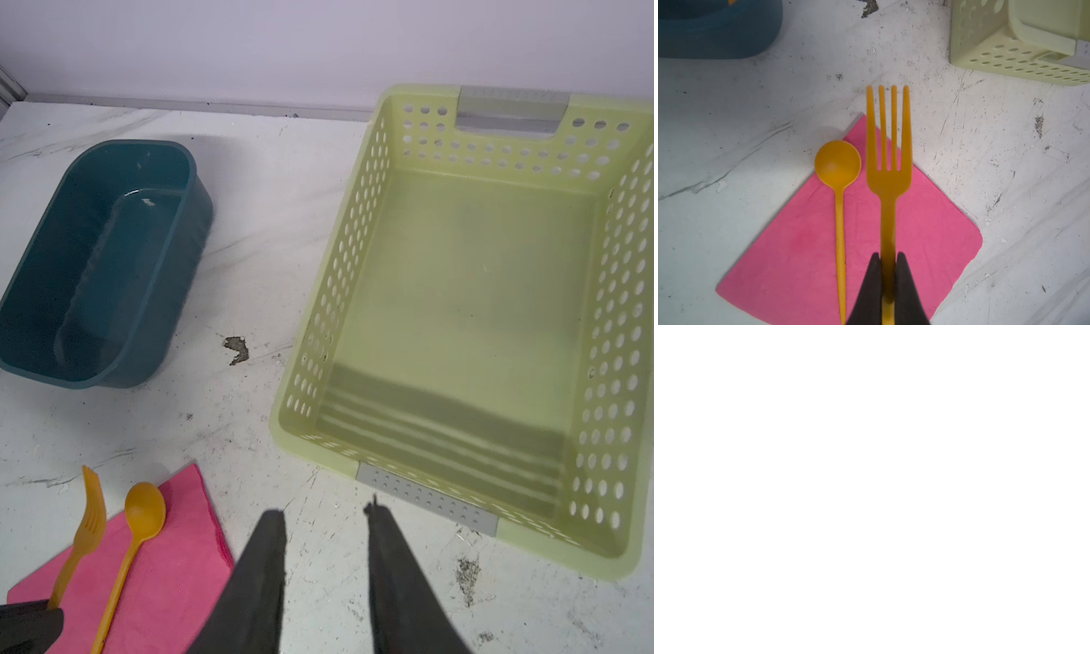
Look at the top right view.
(1) hey which is nearer the gripper tips, the orange spoon at (838, 163) or the pink paper napkin at (803, 253)?
Solution: orange spoon
(2) Is my end effector aligned on the orange fork at (888, 180) inside 0.8 inches?
Solution: no
